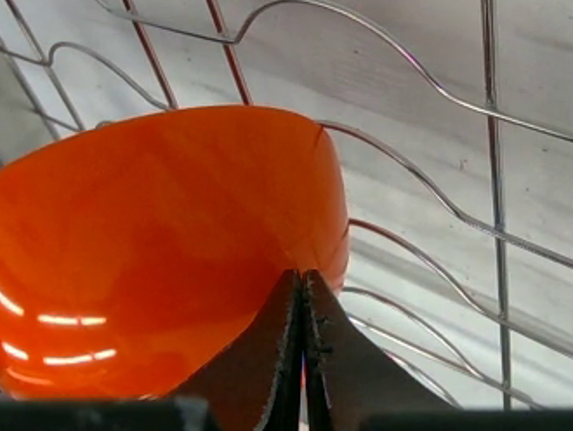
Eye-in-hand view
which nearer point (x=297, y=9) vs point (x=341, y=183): point (x=341, y=183)
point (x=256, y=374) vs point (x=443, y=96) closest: point (x=256, y=374)
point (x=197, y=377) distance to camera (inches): 3.6
